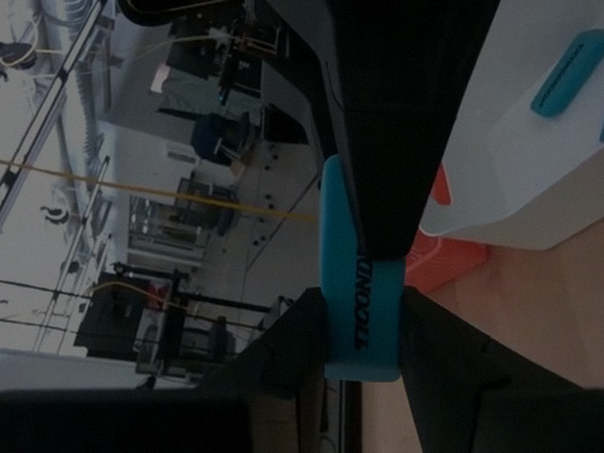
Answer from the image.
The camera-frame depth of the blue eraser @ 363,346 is four inches.
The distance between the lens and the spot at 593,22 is ten inches.
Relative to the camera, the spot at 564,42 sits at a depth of ten inches.
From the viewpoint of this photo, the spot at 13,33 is one hundred forty-six inches away.
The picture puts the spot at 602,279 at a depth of eight inches.
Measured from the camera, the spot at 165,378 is one hundred thirteen inches away.
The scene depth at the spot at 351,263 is four inches.
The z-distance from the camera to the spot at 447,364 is three inches.
